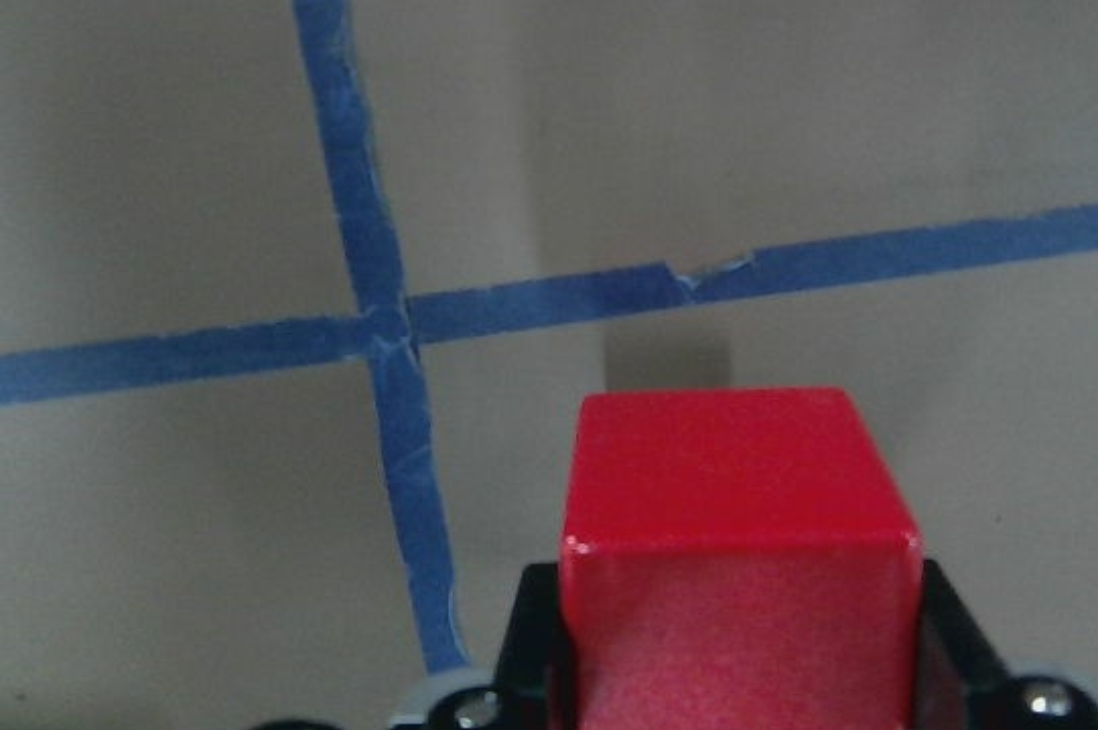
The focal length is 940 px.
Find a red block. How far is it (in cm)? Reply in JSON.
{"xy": [741, 550], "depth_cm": 12.7}
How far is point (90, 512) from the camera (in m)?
0.18
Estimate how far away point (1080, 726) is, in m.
0.11
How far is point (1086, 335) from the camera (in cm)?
19.5
